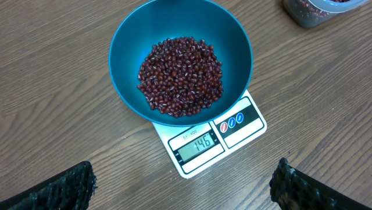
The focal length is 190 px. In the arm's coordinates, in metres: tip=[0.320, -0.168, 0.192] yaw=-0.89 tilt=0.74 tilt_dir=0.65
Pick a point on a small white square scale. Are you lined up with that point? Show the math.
Small white square scale: at (200, 143)
Going straight down, the gripper lands at: (181, 164)
Gap right in the picture ≈ 0.027 m
Gap up in the picture ≈ 0.030 m
Picture right, in the arm's axes = (cos(yaw), sin(yaw)) = (cos(-0.89), sin(-0.89)) = (0.629, -0.777)
Picture up, in the arm's axes = (-sin(yaw), cos(yaw)) = (0.777, 0.629)
Move = gap right * picture right + gap up * picture up = 0.027 * (0.629, -0.777) + 0.030 * (0.777, 0.629) = (0.040, -0.002) m
Target = tip + move = (0.320, -0.168) + (0.040, -0.002) = (0.360, -0.170) m
Distance to move = sqrt(0.040^2 + (-0.002)^2) = 0.040 m
Lined up (within 0.02 m)? 0.040 >= 0.02, so no
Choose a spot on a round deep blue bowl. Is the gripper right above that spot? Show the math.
Round deep blue bowl: at (125, 52)
Going straight down, the gripper lands at: (181, 164)
Gap right in the picture ≈ -0.076 m
Gap up in the picture ≈ 0.140 m
Picture right, in the arm's axes = (cos(yaw), sin(yaw)) = (cos(-0.89), sin(-0.89)) = (0.629, -0.777)
Picture up, in the arm's axes = (-sin(yaw), cos(yaw)) = (0.777, 0.629)
Move = gap right * picture right + gap up * picture up = -0.076 * (0.629, -0.777) + 0.140 * (0.777, 0.629) = (0.061, 0.147) m
Target = tip + move = (0.320, -0.168) + (0.061, 0.147) = (0.381, -0.021) m
Distance to move = sqrt(0.061^2 + 0.147^2) = 0.159 m
Lined up (within 0.02 m)? 0.159 >= 0.02, so no
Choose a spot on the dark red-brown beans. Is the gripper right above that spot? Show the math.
Dark red-brown beans: at (181, 73)
Going straight down, the gripper lands at: (181, 164)
Gap right in the picture ≈ -0.002 m
Gap up in the picture ≈ 0.118 m
Picture right, in the arm's axes = (cos(yaw), sin(yaw)) = (cos(-0.89), sin(-0.89)) = (0.629, -0.777)
Picture up, in the arm's axes = (-sin(yaw), cos(yaw)) = (0.777, 0.629)
Move = gap right * picture right + gap up * picture up = -0.002 * (0.629, -0.777) + 0.118 * (0.777, 0.629) = (0.090, 0.076) m
Target = tip + move = (0.320, -0.168) + (0.090, 0.076) = (0.410, -0.092) m
Distance to move = sqrt(0.090^2 + 0.076^2) = 0.118 m
Lined up (within 0.02 m)? 0.118 >= 0.02, so no
